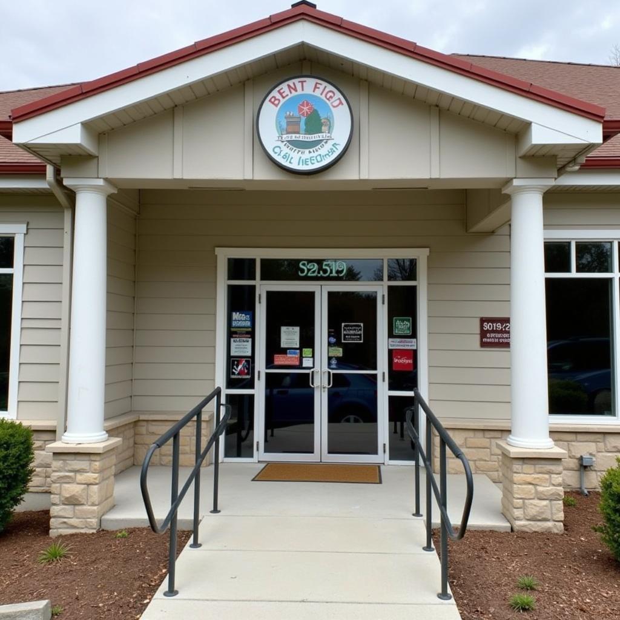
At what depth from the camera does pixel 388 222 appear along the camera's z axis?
21.8ft

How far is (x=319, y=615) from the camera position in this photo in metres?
3.19

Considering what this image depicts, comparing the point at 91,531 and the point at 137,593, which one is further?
the point at 91,531

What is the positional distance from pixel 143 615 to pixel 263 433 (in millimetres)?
3468

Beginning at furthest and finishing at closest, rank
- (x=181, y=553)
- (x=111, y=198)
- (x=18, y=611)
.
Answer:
(x=111, y=198) → (x=181, y=553) → (x=18, y=611)

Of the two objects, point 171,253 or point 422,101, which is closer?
point 422,101

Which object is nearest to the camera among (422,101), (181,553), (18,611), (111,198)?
(18,611)

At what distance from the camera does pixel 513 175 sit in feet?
15.5

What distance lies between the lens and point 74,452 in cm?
459

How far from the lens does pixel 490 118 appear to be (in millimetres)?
4609

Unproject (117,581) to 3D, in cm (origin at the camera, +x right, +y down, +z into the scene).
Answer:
(-135, 191, 373)

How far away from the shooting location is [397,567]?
12.4ft

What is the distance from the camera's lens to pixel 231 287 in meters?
6.73

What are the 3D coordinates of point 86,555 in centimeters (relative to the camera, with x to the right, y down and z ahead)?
(-175, 192, 416)

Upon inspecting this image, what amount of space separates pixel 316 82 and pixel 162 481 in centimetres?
435

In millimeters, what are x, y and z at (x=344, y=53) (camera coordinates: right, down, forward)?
(292, -2185, 4531)

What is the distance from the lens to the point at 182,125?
481cm

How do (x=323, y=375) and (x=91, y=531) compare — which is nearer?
(x=91, y=531)

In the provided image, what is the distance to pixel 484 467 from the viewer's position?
244 inches

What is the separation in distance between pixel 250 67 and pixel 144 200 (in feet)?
8.99

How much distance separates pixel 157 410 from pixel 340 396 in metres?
2.29

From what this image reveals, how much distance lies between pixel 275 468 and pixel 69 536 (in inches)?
94.7

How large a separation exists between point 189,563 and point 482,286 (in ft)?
15.0
